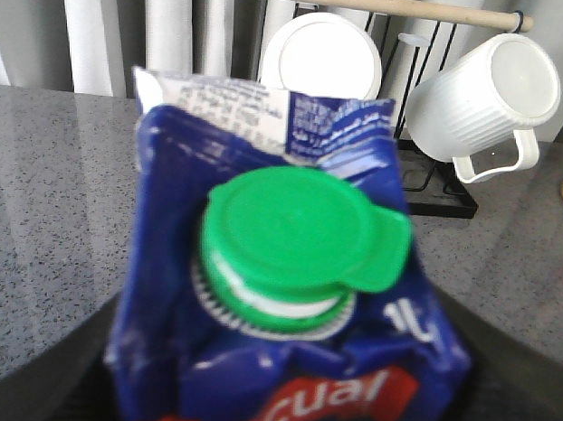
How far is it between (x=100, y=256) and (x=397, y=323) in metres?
0.290

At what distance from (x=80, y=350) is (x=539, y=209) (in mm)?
504

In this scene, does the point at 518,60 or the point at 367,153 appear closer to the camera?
the point at 367,153

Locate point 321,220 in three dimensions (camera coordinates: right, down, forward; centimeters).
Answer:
(0.7, 0.2, 7.8)

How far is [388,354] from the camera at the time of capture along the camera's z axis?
71mm

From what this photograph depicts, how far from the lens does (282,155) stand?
10.0 centimetres

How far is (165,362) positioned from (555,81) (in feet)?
1.263

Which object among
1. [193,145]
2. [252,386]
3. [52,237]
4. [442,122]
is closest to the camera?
[252,386]

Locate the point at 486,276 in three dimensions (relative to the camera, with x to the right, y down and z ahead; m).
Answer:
(0.170, 0.055, 0.373)

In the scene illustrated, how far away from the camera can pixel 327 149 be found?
0.103m

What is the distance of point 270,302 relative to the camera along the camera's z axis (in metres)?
0.072

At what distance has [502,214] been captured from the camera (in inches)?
17.95

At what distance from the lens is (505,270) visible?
383 millimetres

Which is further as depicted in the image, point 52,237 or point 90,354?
point 52,237

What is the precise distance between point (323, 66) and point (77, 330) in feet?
0.864

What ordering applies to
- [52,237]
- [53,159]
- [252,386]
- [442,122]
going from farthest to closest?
[53,159], [442,122], [52,237], [252,386]

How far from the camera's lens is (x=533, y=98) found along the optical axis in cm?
33.9

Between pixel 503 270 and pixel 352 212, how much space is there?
35.6 centimetres

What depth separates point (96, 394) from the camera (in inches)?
2.99

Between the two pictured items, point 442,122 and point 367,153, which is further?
point 442,122

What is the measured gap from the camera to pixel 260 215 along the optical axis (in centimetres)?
7.8

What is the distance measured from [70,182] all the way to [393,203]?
0.359 meters

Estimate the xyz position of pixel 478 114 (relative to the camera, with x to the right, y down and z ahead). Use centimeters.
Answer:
(15.2, -7.4, 34.1)
